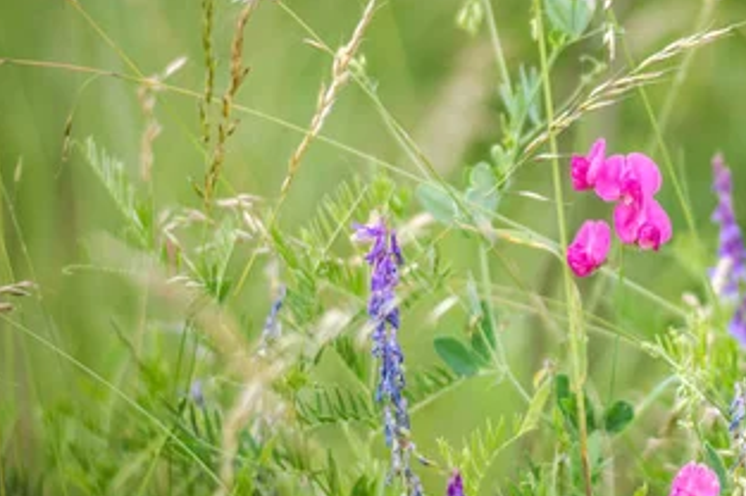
Is the breadth of the pink blossom cluster smaller than 2cm? True or false? false
I'd like the real length of the dried straw seen at (330,91), please. Give it in centimetres. Just the number. 7.2
Quick one: depth of the pink blossom cluster (centimetres)? Just the number. 70.2
